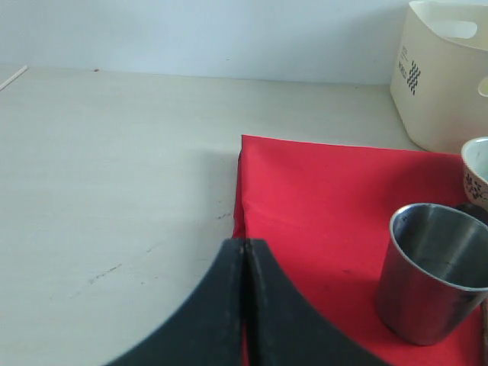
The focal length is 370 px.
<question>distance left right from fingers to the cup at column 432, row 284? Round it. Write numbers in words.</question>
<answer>five inches to the right</answer>
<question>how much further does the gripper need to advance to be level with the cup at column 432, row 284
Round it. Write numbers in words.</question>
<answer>four inches</answer>
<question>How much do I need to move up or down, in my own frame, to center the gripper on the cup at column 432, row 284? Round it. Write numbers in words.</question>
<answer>three inches down</answer>
